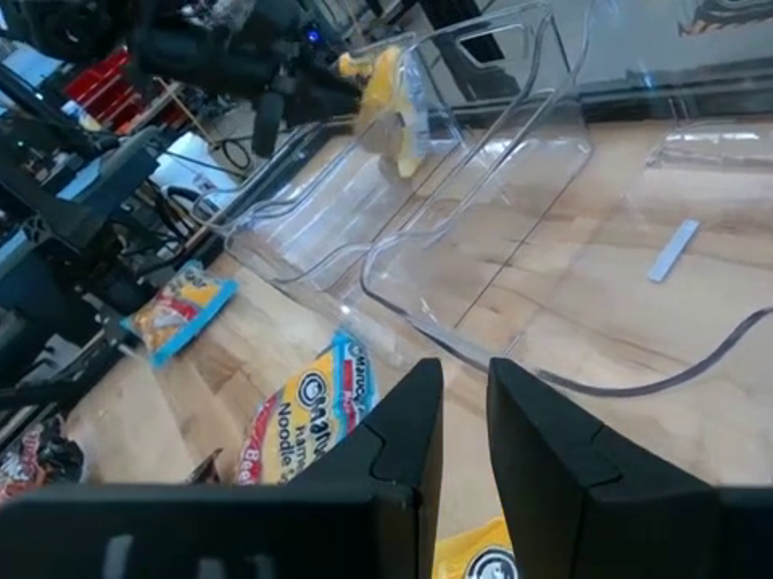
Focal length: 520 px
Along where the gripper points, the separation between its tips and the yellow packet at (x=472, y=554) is 5.7 centimeters.
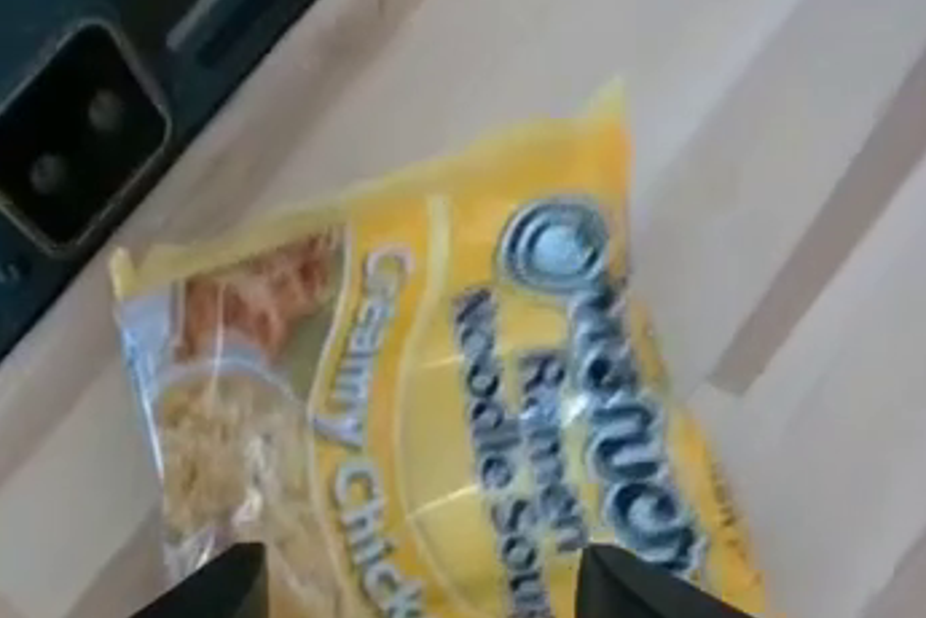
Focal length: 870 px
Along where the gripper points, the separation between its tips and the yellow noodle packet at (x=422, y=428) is 5.0 centimeters.
